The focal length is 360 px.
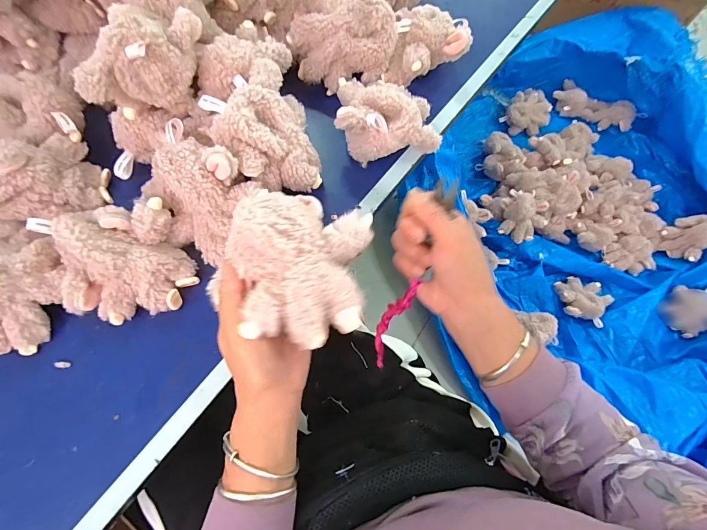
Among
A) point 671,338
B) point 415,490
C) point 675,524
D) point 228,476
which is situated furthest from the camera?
point 671,338

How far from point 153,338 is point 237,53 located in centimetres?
30.2

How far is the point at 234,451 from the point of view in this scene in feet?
0.936

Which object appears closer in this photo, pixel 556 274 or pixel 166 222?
pixel 166 222

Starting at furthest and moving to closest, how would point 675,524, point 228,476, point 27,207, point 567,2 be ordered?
1. point 567,2
2. point 27,207
3. point 228,476
4. point 675,524

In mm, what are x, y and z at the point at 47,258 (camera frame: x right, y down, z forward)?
(-297, -6, 347)

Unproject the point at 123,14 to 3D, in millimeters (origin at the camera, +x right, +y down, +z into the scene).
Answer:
(-197, -216, 308)

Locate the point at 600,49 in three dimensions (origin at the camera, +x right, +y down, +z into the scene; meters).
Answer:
(0.712, -0.622, 1.031)

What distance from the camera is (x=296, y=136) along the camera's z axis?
0.376 meters

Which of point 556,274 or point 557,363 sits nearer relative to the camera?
point 557,363

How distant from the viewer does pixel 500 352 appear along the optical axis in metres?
0.332

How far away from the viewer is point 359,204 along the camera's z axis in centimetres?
41.9

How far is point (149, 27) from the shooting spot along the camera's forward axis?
0.322m

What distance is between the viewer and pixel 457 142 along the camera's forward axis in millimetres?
1094

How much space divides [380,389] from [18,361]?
0.372m

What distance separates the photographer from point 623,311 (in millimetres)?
874

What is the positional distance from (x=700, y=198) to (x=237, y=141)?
1278mm

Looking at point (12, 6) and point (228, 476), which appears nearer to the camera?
point (228, 476)

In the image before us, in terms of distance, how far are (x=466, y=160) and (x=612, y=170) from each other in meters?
0.402

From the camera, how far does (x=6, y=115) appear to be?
36.1cm

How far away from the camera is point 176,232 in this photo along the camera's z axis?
0.373 meters

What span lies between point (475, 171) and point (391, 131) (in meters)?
0.767

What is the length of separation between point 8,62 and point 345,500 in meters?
0.597
